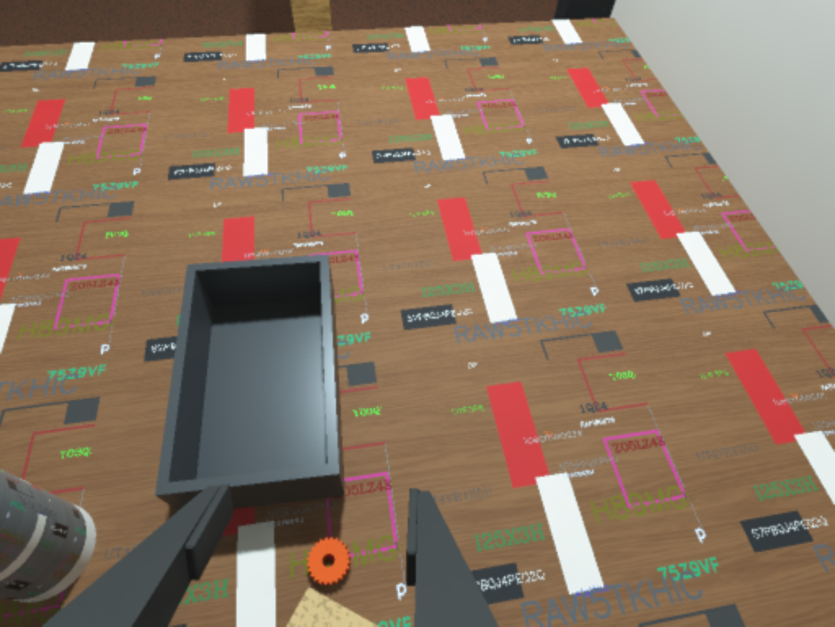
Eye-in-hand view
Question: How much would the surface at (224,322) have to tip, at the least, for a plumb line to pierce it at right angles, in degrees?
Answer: 0

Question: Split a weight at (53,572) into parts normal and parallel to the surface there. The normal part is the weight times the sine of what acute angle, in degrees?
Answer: 0

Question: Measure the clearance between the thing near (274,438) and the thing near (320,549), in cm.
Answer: 3.2

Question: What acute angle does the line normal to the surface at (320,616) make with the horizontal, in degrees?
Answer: 78

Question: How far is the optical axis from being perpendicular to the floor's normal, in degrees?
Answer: 57

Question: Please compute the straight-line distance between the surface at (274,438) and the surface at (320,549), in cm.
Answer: 10.0

